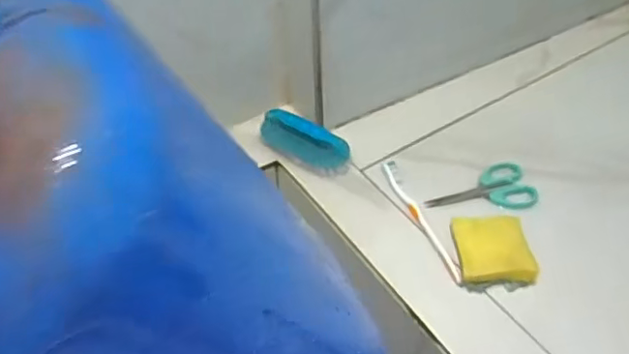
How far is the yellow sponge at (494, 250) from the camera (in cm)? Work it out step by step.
Opposite edges: (451, 219), (536, 280)
Physical size across the line of sight ≈ 10.5 cm
Size in the image = √((536 − 451)² + (280 − 219)²) = 105 px
Focal length ≈ 580 px
Distance from the camera = focal length × physical size ÷ size in the image = 580 × 10.5 ÷ 105 = 58.0 cm
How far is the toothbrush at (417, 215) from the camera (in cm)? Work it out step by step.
Opposite edges: (384, 162), (459, 285)
Physical size across the line of sight ≈ 15.6 cm
Size in the image = √((459 − 384)² + (285 − 162)²) = 144 px
Distance from the camera = focal length × physical size ÷ size in the image = 580 × 15.6 ÷ 144 = 62.8 cm
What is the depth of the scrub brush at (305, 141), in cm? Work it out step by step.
Opposite edges: (263, 120), (349, 162)
Physical size across the line of sight ≈ 11.5 cm
Size in the image = √((349 − 263)² + (162 − 120)²) = 96 px
Distance from the camera = focal length × physical size ÷ size in the image = 580 × 11.5 ÷ 96 = 69.5 cm
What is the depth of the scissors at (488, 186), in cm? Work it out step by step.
Opposite edges: (424, 202), (535, 204)
Physical size across the line of sight ≈ 12.6 cm
Size in the image = √((535 − 424)² + (204 − 202)²) = 111 px
Distance from the camera = focal length × physical size ÷ size in the image = 580 × 12.6 ÷ 111 = 65.8 cm
